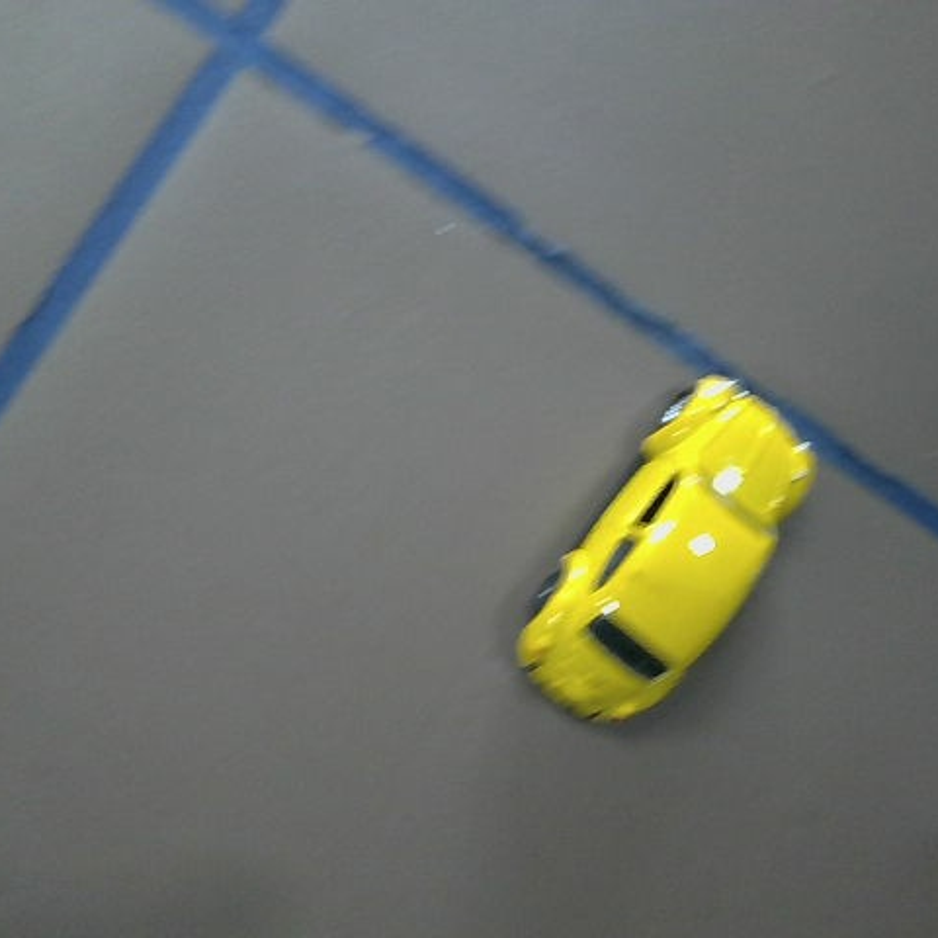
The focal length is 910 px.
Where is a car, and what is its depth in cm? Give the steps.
Pixel: (667, 565)
Endpoints: (564, 706), (773, 408)
Size in pixels = sqrt((773 - 564)**2 + (706 - 408)**2) = 364 px
Actual size ~ 10.8 cm
Depth = focal length * actual size / size in pixels = 910 * 10.8 / 364 = 27.0 cm
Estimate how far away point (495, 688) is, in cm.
27.6
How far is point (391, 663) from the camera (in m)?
0.270
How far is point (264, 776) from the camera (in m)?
0.261
